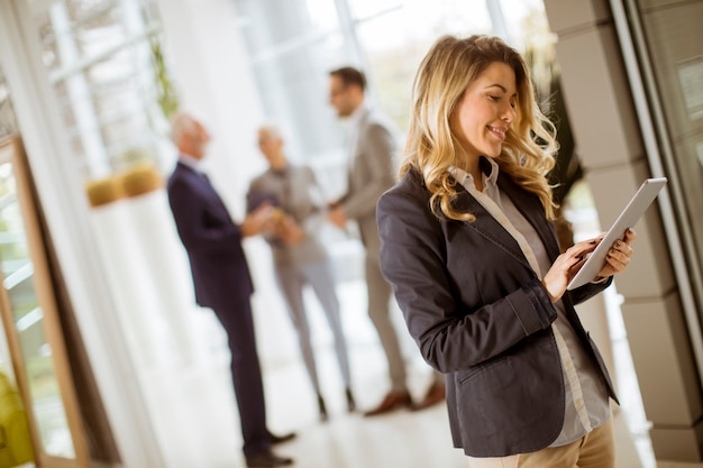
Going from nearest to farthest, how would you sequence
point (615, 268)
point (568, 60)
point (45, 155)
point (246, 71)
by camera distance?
1. point (615, 268)
2. point (568, 60)
3. point (45, 155)
4. point (246, 71)

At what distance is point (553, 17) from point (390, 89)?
2494mm

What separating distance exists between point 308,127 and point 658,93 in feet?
11.1

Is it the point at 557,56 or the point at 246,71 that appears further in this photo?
the point at 246,71

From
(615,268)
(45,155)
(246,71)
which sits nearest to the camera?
(615,268)

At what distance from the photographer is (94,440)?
193 inches

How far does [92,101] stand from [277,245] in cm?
252

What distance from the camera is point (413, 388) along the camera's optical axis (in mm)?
5105

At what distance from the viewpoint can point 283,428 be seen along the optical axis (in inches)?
203

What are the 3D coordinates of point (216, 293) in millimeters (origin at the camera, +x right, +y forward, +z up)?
(-723, 4637, -318)

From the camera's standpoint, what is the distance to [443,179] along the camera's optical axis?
1798 mm

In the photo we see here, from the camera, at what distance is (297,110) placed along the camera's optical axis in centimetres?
598

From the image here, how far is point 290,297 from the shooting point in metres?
5.11

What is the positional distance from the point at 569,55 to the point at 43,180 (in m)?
2.88

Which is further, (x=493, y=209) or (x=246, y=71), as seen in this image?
(x=246, y=71)

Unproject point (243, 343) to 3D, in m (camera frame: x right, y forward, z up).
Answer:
(-0.58, 4.66, -0.59)

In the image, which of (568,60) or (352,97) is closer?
(568,60)

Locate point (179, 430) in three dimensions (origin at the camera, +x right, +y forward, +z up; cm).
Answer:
(-116, 582, -132)

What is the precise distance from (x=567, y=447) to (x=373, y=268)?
2932mm

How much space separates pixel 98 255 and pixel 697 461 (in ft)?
10.1

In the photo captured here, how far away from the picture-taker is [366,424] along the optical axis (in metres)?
4.77

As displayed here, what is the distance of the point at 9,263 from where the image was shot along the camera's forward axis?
4.75m

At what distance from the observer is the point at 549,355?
179 cm
